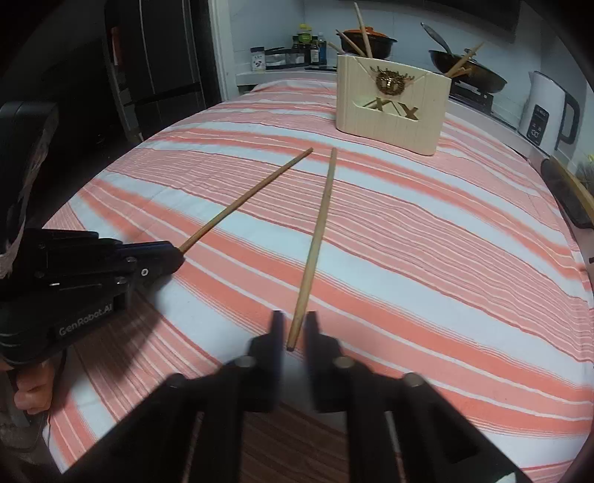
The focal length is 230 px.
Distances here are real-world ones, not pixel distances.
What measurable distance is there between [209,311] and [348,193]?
155mm

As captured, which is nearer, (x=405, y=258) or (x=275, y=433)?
(x=275, y=433)

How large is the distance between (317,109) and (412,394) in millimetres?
474

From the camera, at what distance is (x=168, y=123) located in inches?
37.99

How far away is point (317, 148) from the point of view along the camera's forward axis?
0.864 ft

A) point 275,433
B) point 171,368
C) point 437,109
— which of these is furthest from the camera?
point 437,109

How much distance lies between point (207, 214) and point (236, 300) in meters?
0.094

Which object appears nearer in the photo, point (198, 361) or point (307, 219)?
point (198, 361)

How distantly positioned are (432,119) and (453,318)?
0.837 feet

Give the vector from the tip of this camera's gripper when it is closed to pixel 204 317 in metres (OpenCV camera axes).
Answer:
(-0.056, 0.001, 0.002)

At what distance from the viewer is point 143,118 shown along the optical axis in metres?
1.058

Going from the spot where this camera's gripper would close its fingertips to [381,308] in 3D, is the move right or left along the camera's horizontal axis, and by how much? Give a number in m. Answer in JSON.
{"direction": "right", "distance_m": 0.053}

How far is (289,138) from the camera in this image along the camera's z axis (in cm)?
28.7

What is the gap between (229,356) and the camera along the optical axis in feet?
0.378

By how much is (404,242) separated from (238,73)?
2.966 ft

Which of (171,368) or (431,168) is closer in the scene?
(171,368)

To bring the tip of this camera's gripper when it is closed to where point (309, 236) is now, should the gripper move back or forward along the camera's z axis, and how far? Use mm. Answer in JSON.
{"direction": "forward", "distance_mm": 39}

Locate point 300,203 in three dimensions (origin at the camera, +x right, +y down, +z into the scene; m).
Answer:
(0.006, -0.046, 0.194)

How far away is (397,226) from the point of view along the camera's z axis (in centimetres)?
17.2

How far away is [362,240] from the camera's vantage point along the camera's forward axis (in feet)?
0.540

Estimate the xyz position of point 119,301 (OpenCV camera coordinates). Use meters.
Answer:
(-0.083, 0.021, 0.084)

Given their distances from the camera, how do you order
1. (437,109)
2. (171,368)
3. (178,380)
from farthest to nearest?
(437,109) → (171,368) → (178,380)

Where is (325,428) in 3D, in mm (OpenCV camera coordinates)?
(16, 85, 89)

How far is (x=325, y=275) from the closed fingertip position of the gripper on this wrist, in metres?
0.037

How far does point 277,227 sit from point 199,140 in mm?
260

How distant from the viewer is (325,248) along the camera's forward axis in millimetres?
161

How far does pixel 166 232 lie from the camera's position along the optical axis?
7.18 inches
